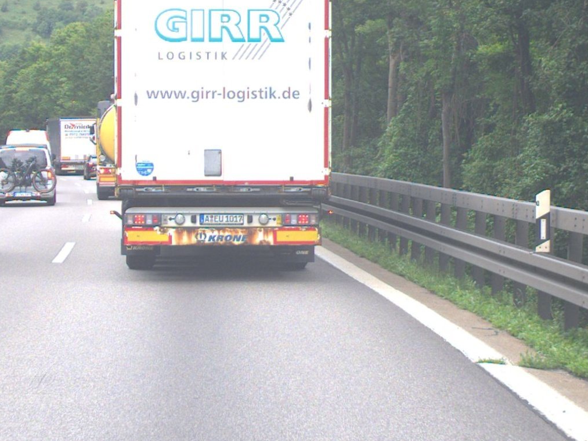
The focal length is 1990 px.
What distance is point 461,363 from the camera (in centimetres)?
1490

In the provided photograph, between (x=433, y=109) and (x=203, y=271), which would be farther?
(x=433, y=109)

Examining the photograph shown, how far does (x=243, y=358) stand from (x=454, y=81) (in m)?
32.1

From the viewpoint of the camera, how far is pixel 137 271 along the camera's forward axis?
2489 cm

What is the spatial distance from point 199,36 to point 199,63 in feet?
0.98

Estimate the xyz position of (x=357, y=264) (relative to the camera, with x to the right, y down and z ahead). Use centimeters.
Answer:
(85, 58, 2648)

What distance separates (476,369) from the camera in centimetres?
1441

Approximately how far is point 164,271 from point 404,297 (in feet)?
15.1

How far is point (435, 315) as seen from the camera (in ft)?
61.9

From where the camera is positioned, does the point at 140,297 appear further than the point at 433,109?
No

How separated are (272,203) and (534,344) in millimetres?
9861

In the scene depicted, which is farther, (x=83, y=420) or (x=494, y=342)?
(x=494, y=342)

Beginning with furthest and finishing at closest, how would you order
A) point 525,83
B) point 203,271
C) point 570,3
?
1. point 525,83
2. point 570,3
3. point 203,271

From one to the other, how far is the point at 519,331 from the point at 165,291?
17.0ft

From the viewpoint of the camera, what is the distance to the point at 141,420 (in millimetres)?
11536

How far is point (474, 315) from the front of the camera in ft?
63.4

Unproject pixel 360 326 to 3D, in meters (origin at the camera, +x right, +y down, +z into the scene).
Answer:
(0.59, 0.94, 17.73)

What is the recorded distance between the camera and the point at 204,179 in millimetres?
22646

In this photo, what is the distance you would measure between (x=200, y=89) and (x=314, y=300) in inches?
130

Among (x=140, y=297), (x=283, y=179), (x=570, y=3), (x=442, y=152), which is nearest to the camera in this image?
(x=140, y=297)

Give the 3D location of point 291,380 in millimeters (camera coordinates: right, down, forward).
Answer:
(-19, 1083, 13594)

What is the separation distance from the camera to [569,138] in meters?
36.8

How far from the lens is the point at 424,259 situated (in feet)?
85.5
